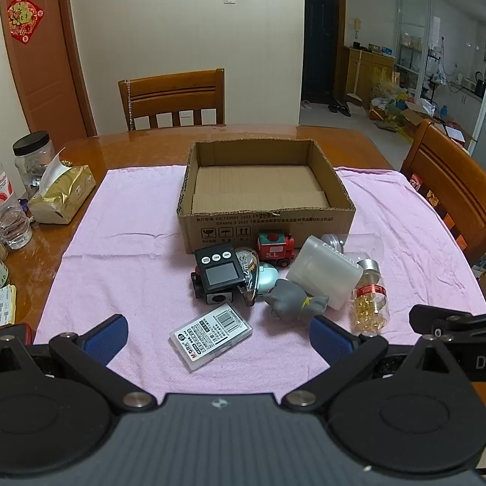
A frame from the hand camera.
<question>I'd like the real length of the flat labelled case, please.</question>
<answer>8.8 centimeters</answer>
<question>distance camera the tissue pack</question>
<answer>47.4 centimeters</answer>
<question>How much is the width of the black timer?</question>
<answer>5.3 centimeters</answer>
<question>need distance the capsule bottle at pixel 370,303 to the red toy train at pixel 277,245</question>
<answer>14.6 centimeters</answer>
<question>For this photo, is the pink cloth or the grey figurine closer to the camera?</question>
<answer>the grey figurine</answer>
